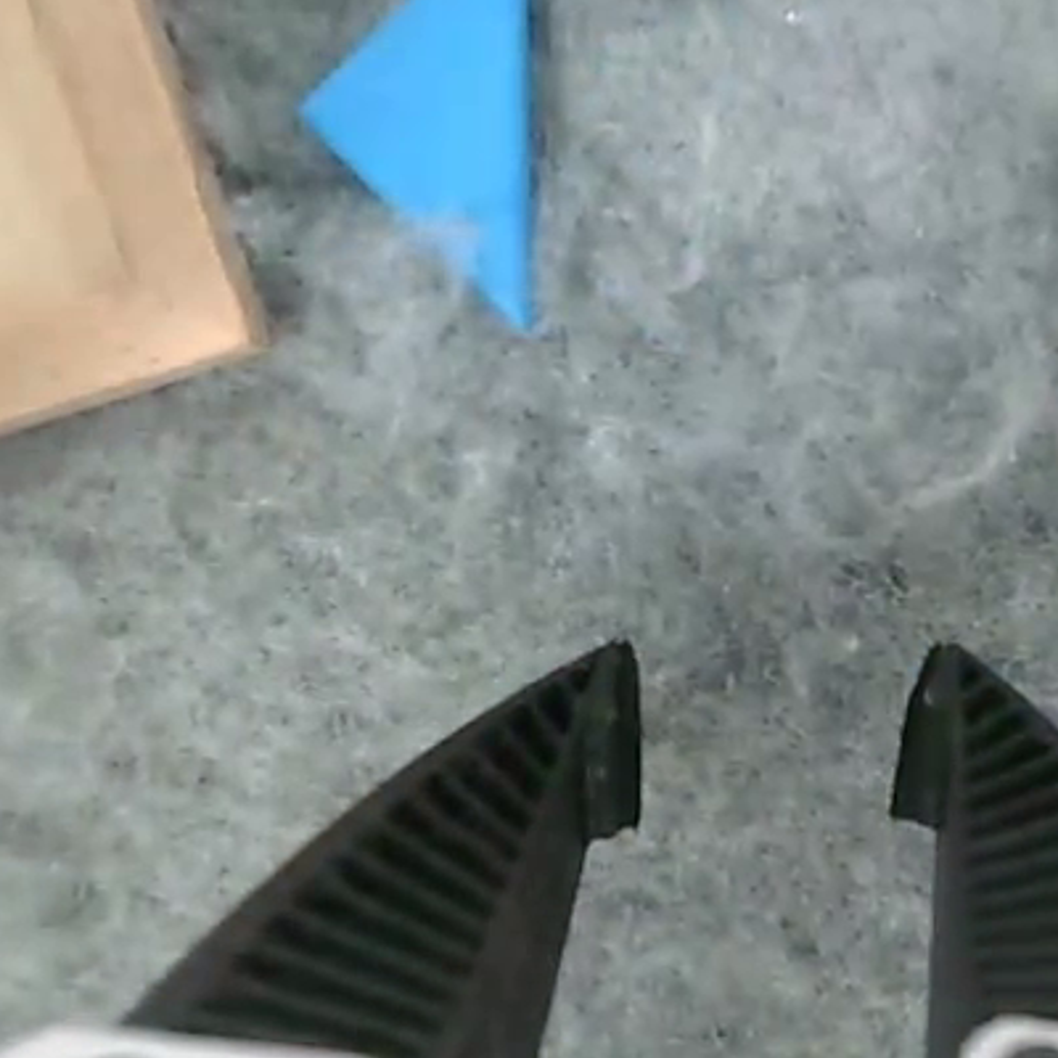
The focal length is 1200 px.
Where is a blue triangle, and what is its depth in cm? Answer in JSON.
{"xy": [448, 112], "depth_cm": 13.3}
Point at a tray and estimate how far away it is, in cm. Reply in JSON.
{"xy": [11, 173], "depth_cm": 13.3}
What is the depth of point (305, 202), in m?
0.14
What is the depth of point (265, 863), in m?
0.14
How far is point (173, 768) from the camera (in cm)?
14.1
